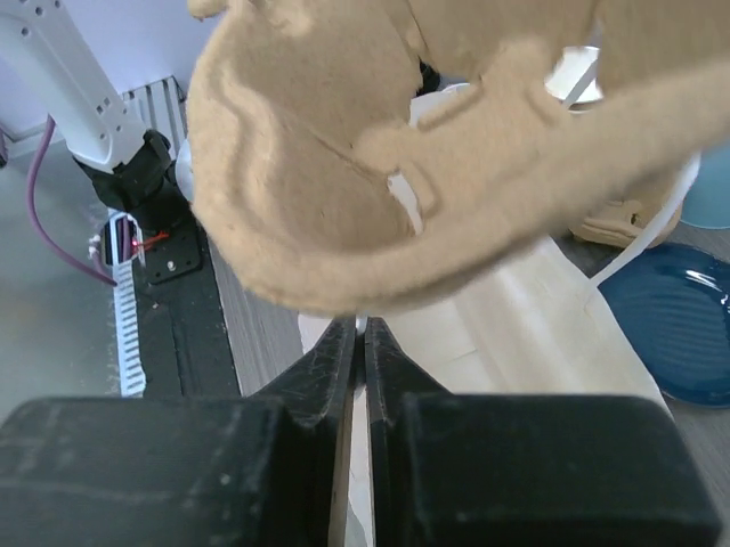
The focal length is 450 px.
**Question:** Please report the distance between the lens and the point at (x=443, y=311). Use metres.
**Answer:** 0.471 metres.

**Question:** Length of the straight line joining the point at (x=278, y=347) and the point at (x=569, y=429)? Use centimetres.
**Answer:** 47.2 centimetres.

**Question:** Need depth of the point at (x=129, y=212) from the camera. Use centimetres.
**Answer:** 52.0 centimetres.

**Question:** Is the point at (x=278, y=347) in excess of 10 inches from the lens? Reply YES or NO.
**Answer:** YES.

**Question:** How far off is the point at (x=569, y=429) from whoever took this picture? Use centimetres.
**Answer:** 3.3 centimetres.

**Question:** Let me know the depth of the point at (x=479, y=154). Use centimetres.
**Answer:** 10.4 centimetres.

